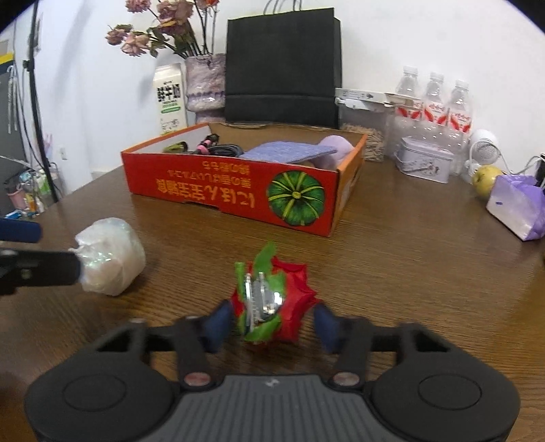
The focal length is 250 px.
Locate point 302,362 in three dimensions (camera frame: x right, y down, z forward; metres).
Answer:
(0.018, 0.072, 0.143)

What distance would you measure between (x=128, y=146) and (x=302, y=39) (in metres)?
0.819

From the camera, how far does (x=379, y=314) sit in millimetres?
171

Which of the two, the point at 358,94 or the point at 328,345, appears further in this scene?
the point at 358,94

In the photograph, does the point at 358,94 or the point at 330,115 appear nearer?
the point at 358,94

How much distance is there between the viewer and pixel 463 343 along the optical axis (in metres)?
0.139

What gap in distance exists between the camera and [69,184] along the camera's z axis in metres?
1.245

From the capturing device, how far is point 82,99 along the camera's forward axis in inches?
31.88

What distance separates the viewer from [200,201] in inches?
11.78

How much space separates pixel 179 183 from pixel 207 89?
0.357 metres

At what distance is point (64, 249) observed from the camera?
0.795 ft

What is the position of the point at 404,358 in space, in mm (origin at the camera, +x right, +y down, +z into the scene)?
(38, 33, 62)

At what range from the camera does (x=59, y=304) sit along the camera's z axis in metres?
0.170

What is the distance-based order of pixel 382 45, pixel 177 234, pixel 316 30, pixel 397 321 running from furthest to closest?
pixel 382 45, pixel 316 30, pixel 177 234, pixel 397 321

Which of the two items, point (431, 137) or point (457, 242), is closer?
point (457, 242)

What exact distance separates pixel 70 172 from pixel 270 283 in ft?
5.613

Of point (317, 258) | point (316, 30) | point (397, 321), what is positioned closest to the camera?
point (397, 321)

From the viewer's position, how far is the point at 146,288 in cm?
19.4

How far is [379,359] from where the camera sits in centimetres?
13.6

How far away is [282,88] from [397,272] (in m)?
0.436

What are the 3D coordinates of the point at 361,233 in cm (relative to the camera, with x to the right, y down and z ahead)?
(9.3, -1.2, 25.9)

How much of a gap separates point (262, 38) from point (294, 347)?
561 mm

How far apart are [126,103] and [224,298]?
0.977m
